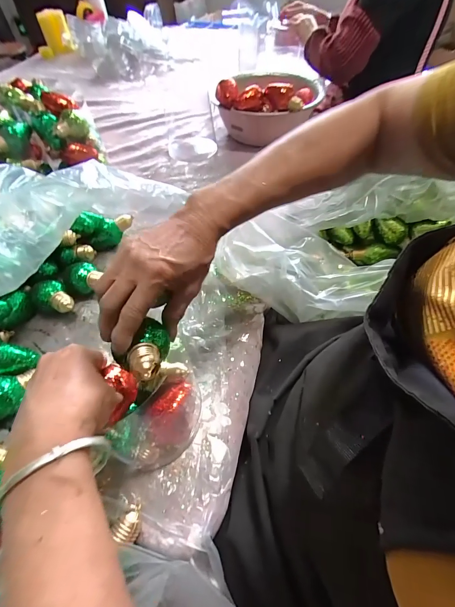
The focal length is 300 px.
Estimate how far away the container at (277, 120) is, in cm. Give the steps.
Edges: (215, 97), (322, 97)
Actual size ~ 27.4 cm
Size in the image = 322 - 215 = 107 px
Depth = focal length * actual size / size in the image = 300 * 27.4 / 107 = 76.8 cm
